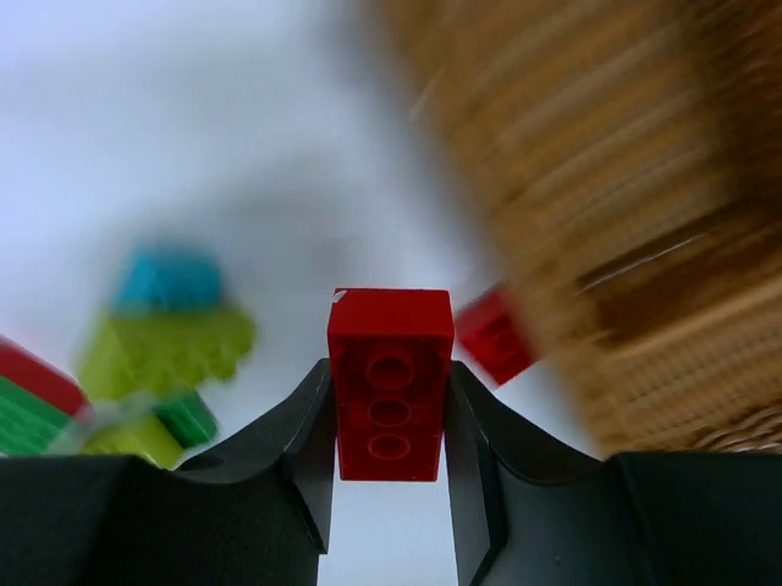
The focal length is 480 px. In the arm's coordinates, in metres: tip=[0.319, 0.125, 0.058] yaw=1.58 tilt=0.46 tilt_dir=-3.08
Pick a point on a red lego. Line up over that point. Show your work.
Red lego: pixel (389, 335)
Going straight down, the gripper lands at: (390, 368)
Gap right in the picture ≈ 0.001 m
Gap up in the picture ≈ 0.022 m
Picture right, in the arm's axes = (cos(yaw), sin(yaw)) = (cos(1.58), sin(1.58)) = (-0.009, 1.000)
Picture up, in the arm's axes = (-sin(yaw), cos(yaw)) = (-1.000, -0.009)
Move = gap right × picture right + gap up × picture up = 0.001 × (-0.009, 1.000) + 0.022 × (-1.000, -0.009) = (-0.022, 0.001) m
Target = tip + move = (0.319, 0.125) + (-0.022, 0.001) = (0.297, 0.126) m
Length of the move = √((-0.022)² + 0.001²) = 0.022 m
Already lined up (within 0.02 m)? 0.022 ≥ 0.02, so no
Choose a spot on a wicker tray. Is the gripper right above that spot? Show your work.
Wicker tray: pixel (606, 127)
Going straight down, the gripper lands at: (390, 368)
Gap right in the picture ≈ 0.083 m
Gap up in the picture ≈ 0.066 m
Picture right, in the arm's axes = (cos(yaw), sin(yaw)) = (cos(1.58), sin(1.58)) = (-0.009, 1.000)
Picture up, in the arm's axes = (-sin(yaw), cos(yaw)) = (-1.000, -0.009)
Move = gap right × picture right + gap up × picture up = 0.083 × (-0.009, 1.000) + 0.066 × (-1.000, -0.009) = (-0.067, 0.082) m
Target = tip + move = (0.319, 0.125) + (-0.067, 0.082) = (0.252, 0.207) m
Length of the move = √((-0.067)² + 0.082²) = 0.106 m
Lined up (within 0.02 m)? 0.106 ≥ 0.02, so no
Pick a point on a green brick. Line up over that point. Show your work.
Green brick: pixel (188, 420)
Going straight down, the gripper lands at: (390, 368)
Gap right in the picture ≈ -0.102 m
Gap up in the picture ≈ -0.068 m
Picture right, in the arm's axes = (cos(yaw), sin(yaw)) = (cos(1.58), sin(1.58)) = (-0.009, 1.000)
Picture up, in the arm's axes = (-sin(yaw), cos(yaw)) = (-1.000, -0.009)
Move = gap right × picture right + gap up × picture up = -0.102 × (-0.009, 1.000) + (-0.068) × (-1.000, -0.009) = (0.069, -0.101) m
Target = tip + move = (0.319, 0.125) + (0.069, -0.101) = (0.388, 0.024) m
Length of the move = √(0.069² + (-0.101)²) = 0.122 m
Already lined up (within 0.02 m)? 0.122 ≥ 0.02, so no
